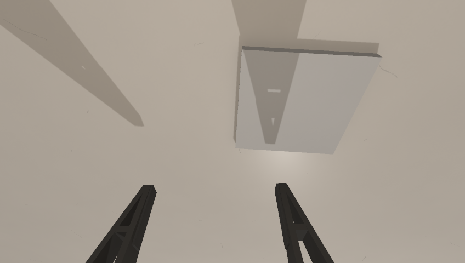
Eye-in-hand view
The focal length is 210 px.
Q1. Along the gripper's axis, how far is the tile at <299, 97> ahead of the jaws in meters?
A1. Around 0.020 meters

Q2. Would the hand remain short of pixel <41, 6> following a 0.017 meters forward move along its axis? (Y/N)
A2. Y

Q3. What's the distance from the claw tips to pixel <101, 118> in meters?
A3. Around 0.073 meters

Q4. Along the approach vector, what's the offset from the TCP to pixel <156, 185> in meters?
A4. Around 0.026 meters

